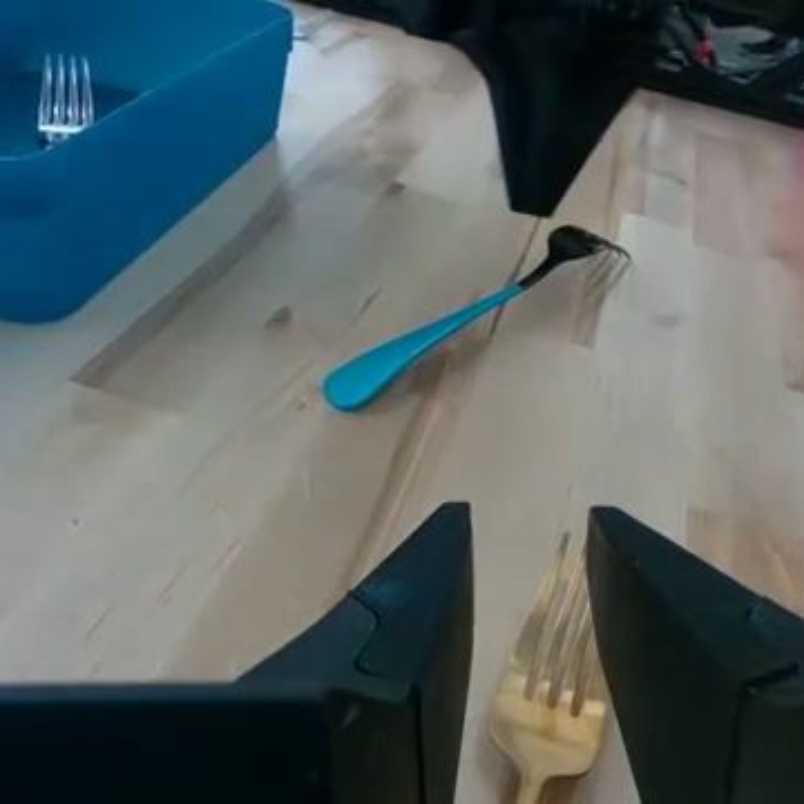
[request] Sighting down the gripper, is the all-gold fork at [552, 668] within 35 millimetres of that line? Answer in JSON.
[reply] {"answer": false}
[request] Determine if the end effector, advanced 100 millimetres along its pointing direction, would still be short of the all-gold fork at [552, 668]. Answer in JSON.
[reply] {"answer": false}
